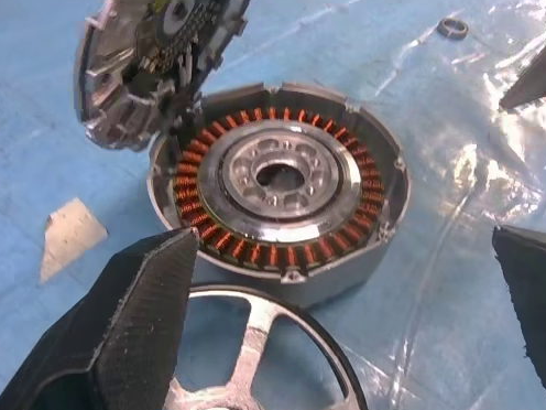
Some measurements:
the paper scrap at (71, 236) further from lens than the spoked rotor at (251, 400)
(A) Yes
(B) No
A
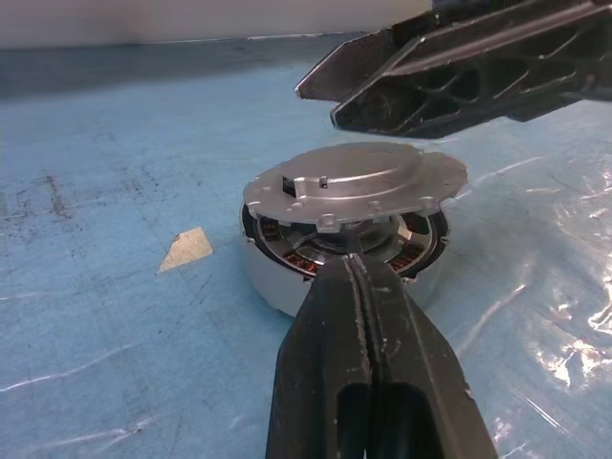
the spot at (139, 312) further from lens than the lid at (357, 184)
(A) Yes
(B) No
A
